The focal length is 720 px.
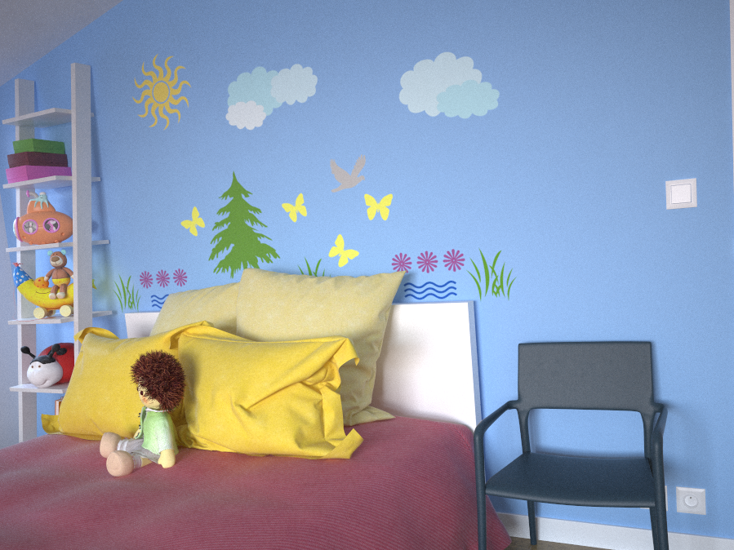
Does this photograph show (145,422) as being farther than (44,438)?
No

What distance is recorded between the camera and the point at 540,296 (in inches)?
89.6

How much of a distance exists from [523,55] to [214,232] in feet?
4.44

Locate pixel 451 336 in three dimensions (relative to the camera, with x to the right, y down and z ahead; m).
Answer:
(0.27, 0.20, 2.34)

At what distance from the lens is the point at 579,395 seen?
216 cm

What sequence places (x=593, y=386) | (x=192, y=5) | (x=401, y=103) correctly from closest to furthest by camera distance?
(x=593, y=386) → (x=401, y=103) → (x=192, y=5)

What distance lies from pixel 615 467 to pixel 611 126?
98cm

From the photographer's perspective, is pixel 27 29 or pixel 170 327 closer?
pixel 170 327

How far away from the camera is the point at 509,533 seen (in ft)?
7.82

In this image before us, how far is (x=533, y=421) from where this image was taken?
2322 mm

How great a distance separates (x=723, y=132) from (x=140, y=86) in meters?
2.18

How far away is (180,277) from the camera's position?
3.00m

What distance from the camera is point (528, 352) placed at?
2.23 metres

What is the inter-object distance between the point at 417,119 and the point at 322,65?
42cm

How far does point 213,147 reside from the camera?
9.35ft

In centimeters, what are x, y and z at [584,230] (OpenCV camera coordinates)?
(66, -13, 220)

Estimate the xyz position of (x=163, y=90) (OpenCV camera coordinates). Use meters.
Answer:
(-0.81, -0.73, 2.94)

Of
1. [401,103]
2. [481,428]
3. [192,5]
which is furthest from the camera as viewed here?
[192,5]

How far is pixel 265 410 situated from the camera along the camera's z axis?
6.41ft

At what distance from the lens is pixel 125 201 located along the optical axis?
3.11 m

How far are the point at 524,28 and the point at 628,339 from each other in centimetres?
99

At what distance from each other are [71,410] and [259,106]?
1265 millimetres

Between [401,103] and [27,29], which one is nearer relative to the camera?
[401,103]
